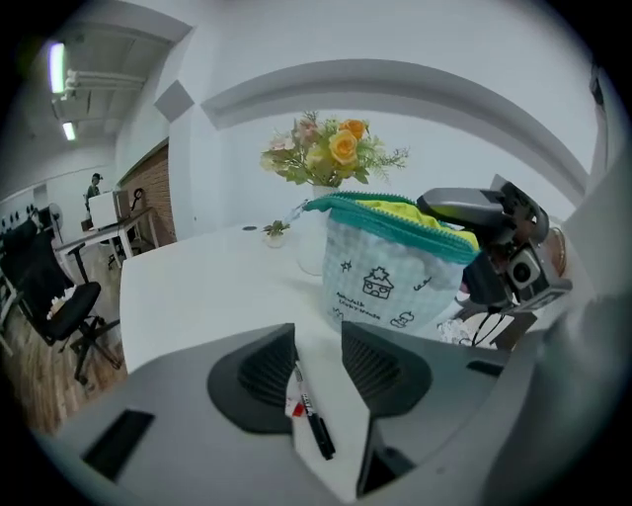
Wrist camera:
Q1. Need the closer of the spot at pixel 395,143 and the spot at pixel 315,326 to the camera.
A1. spot at pixel 315,326

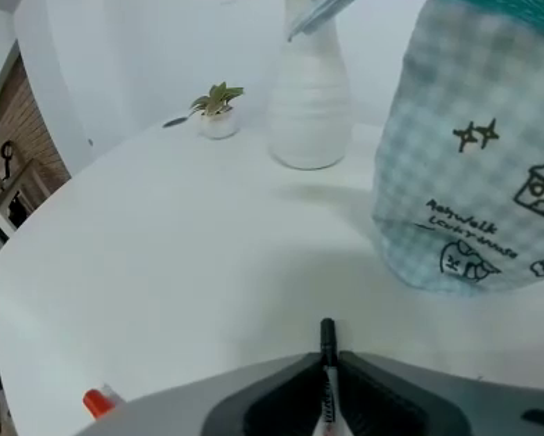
Q2. Need the closer of the spot at pixel 172,253 and the spot at pixel 439,289 to the camera.
A2. spot at pixel 439,289

